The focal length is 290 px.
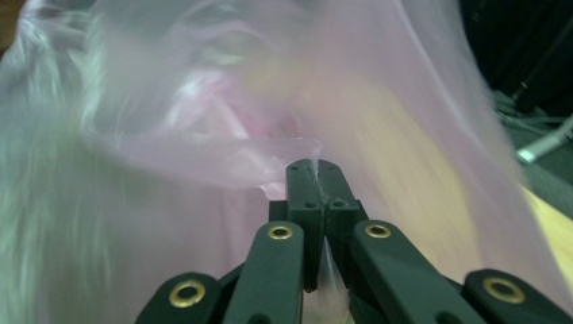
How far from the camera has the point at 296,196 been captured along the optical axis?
90mm

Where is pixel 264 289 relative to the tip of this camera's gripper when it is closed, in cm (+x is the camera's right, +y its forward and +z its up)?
(-1.3, -6.0, -1.6)

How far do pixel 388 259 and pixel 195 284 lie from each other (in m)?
0.039

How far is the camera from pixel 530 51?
1.738 meters

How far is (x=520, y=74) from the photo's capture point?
5.970 ft

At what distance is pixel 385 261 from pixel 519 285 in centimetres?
2.4

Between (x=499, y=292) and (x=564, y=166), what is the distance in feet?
6.653

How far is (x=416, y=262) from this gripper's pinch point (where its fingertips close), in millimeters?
58

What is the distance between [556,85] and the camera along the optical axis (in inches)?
66.33

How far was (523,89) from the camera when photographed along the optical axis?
70.97 inches

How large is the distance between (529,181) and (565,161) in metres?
0.337

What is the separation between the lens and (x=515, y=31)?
1.735 meters

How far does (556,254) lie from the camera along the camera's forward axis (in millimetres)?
393

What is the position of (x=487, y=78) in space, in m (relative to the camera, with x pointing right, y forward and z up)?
(1.351, 1.957, 0.557)

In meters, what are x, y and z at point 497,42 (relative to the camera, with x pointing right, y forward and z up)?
(1.312, 1.803, 0.740)

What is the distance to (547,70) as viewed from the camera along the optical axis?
167.6 centimetres

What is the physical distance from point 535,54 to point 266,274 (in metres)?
2.321

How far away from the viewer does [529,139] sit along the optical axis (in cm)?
163.9

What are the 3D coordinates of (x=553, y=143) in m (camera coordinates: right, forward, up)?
(1.441, 1.572, 0.098)
